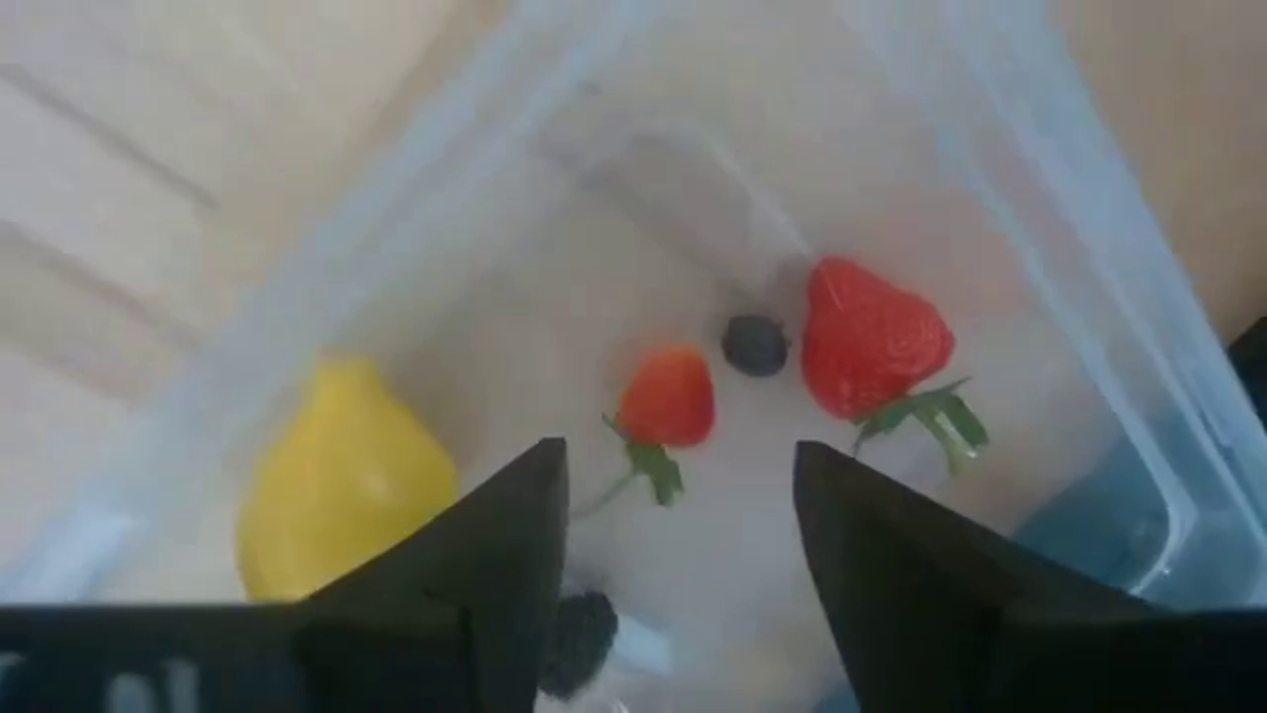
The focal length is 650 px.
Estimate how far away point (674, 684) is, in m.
0.196
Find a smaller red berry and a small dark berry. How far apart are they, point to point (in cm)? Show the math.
Smaller red berry: pixel (666, 397), depth ≈ 15.1 cm
Small dark berry: pixel (753, 345), depth ≈ 15.2 cm
Offset across the image ≈ 2.4 cm
Depth offset = 15.2 − 15.1 = 0.1 cm
Distance = √(offset across the image² + depth offset²) = √(2.4² + 0.1²) = 2.4 cm
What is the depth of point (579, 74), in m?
0.128
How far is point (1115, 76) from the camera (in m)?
0.146
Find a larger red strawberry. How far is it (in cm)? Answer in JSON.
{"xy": [870, 339], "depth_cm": 13.1}
